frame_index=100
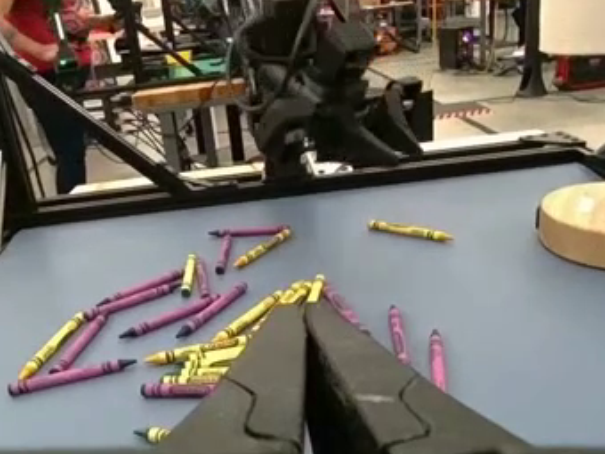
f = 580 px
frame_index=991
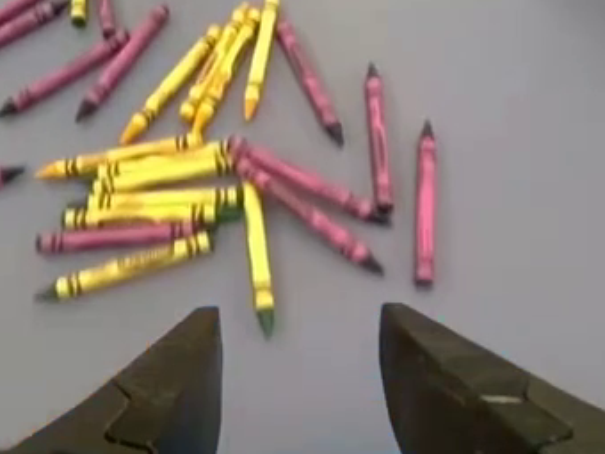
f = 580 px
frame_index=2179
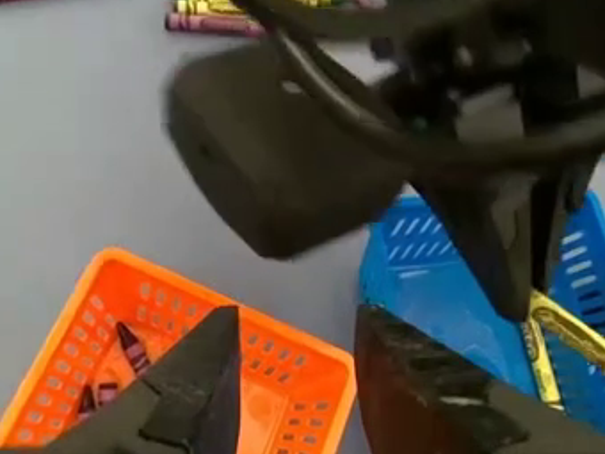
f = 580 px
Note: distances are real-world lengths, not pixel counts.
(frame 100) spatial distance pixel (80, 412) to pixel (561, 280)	0.38 metres
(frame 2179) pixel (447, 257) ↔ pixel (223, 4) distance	0.19 metres
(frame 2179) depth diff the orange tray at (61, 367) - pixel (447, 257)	-0.09 metres
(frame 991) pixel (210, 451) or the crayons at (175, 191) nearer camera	Pixel (210, 451)
